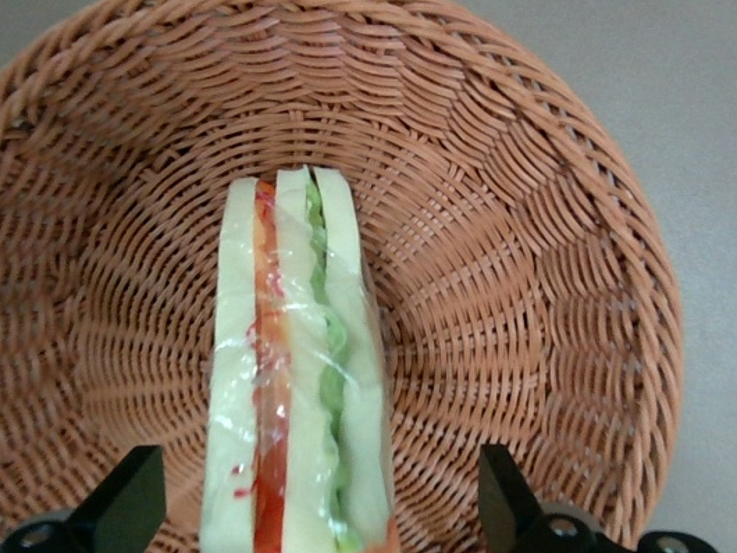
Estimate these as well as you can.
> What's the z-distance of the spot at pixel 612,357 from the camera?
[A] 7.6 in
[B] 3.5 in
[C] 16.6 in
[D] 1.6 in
A
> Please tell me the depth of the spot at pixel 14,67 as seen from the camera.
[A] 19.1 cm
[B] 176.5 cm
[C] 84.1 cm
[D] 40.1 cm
A
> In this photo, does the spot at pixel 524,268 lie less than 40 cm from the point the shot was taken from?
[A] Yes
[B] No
A
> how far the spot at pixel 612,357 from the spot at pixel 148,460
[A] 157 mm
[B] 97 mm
A
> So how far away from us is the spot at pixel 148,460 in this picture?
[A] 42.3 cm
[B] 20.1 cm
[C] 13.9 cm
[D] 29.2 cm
C
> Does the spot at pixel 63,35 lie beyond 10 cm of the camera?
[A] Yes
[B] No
A
